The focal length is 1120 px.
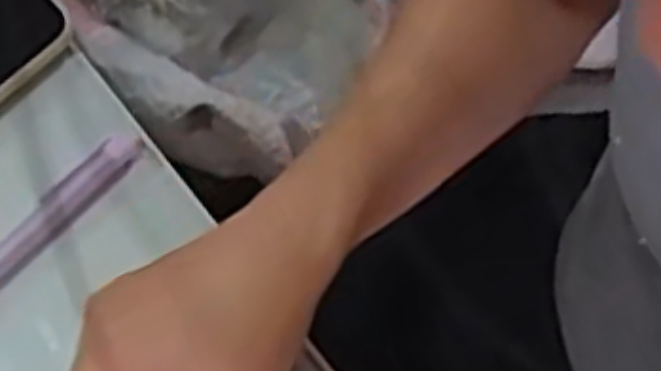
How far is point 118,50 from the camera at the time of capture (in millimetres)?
921

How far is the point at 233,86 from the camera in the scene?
3.436ft

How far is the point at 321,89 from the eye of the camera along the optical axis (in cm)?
101.4

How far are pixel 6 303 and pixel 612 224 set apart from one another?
0.868 ft

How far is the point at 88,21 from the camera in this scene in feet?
3.174

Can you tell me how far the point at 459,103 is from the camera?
458 mm

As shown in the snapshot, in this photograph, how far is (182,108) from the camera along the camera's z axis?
2.961 ft

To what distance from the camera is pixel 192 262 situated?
415 mm

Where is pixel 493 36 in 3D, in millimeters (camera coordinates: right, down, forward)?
(66, -61, 469)

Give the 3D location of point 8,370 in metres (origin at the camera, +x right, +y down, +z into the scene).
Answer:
(-0.139, 0.080, 0.473)

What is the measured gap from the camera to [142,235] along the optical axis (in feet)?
1.637

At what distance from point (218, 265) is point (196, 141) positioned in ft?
1.775

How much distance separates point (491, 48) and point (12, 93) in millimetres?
212

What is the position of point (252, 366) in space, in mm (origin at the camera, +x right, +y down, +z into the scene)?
(-28, 65, 406)

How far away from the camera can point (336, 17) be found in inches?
40.82

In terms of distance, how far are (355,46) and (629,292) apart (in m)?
0.581

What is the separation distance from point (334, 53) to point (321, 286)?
634 millimetres

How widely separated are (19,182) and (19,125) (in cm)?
2.8
